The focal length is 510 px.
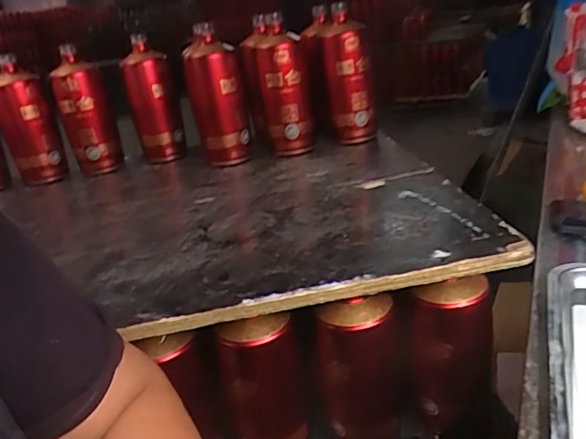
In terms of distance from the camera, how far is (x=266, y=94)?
2.698ft

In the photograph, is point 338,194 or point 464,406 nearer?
point 464,406

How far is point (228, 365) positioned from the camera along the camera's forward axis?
47.0 centimetres

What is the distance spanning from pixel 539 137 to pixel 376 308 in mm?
925

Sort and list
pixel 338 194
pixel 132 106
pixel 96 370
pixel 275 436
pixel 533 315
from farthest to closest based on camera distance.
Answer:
pixel 132 106 → pixel 338 194 → pixel 275 436 → pixel 533 315 → pixel 96 370

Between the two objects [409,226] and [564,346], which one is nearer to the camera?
[564,346]

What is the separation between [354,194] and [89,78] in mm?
531

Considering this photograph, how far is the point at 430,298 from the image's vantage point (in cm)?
47.8

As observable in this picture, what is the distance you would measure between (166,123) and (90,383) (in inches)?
27.82

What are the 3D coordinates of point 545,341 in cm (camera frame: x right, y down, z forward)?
(21.1, 10.2, 42.4)

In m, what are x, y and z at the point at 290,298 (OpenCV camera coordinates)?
(-0.002, 0.065, 0.415)

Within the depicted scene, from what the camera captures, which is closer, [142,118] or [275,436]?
[275,436]

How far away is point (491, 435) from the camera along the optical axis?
51.5cm

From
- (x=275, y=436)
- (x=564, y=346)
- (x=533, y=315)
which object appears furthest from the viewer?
(x=275, y=436)

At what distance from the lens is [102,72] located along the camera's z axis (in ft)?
2.829

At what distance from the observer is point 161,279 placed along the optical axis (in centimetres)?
48.5

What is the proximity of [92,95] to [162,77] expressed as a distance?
12.3 centimetres

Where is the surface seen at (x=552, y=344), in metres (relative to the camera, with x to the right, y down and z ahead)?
(0.209, 0.101, 0.410)

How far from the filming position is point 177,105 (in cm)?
90.3

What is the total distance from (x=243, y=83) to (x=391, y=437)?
1.864 feet

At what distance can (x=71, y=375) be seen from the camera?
0.831 feet

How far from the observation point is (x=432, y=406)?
51.8cm

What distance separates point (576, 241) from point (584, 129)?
18.96 inches
